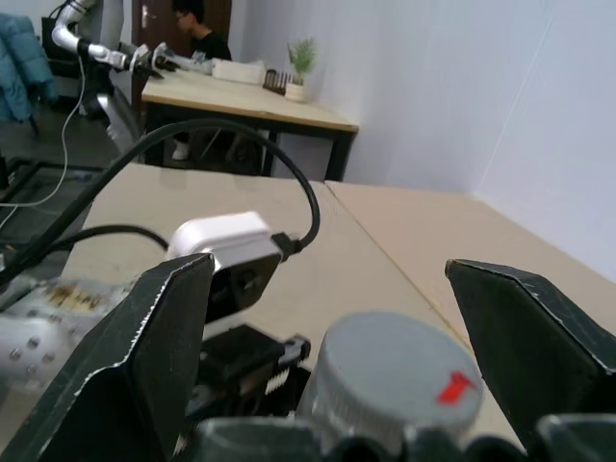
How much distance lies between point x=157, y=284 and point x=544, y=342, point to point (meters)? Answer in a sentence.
The Euclidean distance from point x=157, y=284 to point x=544, y=342 measures 0.073 m.
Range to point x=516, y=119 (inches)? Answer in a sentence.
Point x=516, y=119 appears at a camera distance of 32.7 in.
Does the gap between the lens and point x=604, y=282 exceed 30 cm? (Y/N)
Y
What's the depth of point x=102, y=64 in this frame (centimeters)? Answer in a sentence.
The estimated depth of point x=102, y=64 from the camera is 143.7 cm.
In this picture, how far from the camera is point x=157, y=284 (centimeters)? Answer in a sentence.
The z-distance from the camera to point x=157, y=284 is 7.3 cm.
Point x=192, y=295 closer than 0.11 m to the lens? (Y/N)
Y
